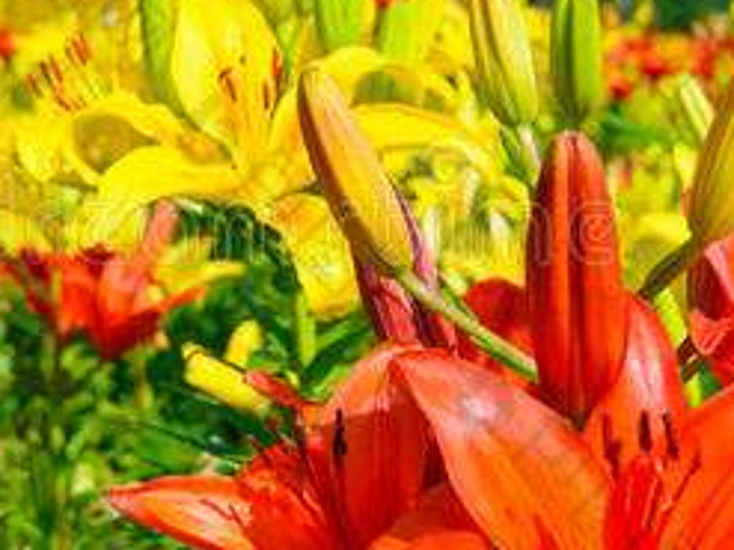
> Estimate the distance that separates the red lily flower at column 634, row 506 and the yellow lily flower at column 254, row 135. [millimeters] No need to be exact. Number only.
237
> The yellow lily flower at column 254, row 135 — real length (millimeters)? No need to be exact. Number only.
148
> From this vantage point, how far off is the red lily flower at column 634, row 506 (millimeters)? No need to be exact. Number only.
329
> Camera distance of the yellow lily flower at column 254, row 135 (millimeters)? No need to be exact. Number only.
527
